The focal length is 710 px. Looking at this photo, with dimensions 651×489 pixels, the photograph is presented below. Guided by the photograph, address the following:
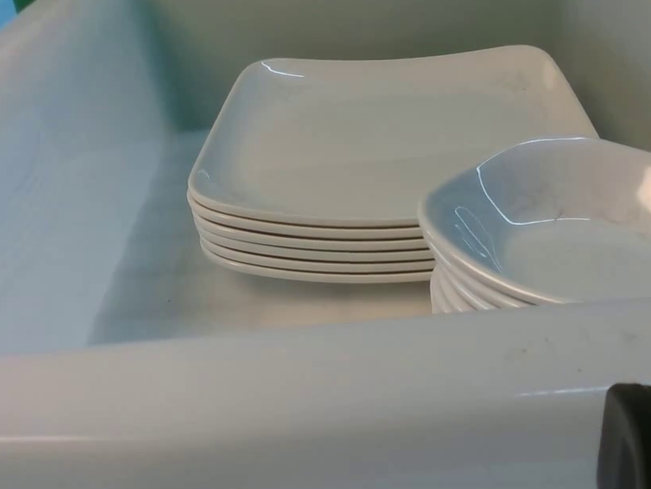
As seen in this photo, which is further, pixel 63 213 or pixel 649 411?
pixel 63 213

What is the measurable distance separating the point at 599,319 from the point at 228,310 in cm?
27.0

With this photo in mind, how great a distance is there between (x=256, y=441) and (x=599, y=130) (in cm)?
44.8

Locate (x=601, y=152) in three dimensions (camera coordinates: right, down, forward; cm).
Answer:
(12.0, -4.0, 30.3)

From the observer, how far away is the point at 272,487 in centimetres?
13.7

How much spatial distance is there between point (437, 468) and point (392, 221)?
0.728 feet

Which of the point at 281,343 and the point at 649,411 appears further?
the point at 281,343

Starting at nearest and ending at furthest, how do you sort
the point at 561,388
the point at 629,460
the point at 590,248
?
the point at 629,460 < the point at 561,388 < the point at 590,248

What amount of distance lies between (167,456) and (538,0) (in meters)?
0.520

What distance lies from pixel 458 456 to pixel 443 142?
13.16 inches

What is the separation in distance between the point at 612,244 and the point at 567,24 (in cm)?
33.5

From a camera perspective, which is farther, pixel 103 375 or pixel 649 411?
pixel 103 375

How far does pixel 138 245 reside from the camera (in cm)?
46.0

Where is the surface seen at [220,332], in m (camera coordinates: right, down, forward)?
(-0.054, 0.045, 0.377)

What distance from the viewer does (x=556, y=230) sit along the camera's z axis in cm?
29.0

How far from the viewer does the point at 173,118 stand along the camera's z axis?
0.602 metres

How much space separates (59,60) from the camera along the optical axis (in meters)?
0.413

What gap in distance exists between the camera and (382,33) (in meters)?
0.574

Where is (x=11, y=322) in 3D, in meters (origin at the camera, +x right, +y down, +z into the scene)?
(-0.134, 0.034, 0.322)

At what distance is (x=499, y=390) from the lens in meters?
0.131

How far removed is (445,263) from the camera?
0.790ft

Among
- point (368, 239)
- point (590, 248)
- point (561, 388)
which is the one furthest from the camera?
point (368, 239)

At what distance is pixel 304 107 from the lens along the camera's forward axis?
495 mm
